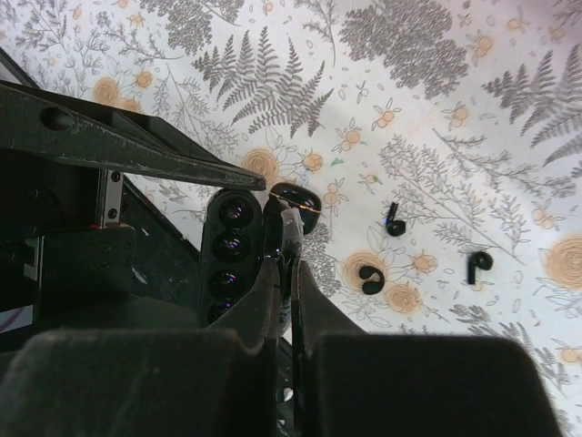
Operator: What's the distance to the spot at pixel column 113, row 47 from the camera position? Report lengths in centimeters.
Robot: 41.2 cm
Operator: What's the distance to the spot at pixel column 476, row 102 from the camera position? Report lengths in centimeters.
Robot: 30.2 cm
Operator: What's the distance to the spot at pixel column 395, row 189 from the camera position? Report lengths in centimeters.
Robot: 32.7 cm
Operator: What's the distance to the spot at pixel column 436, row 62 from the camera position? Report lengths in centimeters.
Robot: 31.0 cm
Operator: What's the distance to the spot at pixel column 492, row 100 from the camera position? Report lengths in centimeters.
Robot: 29.8 cm
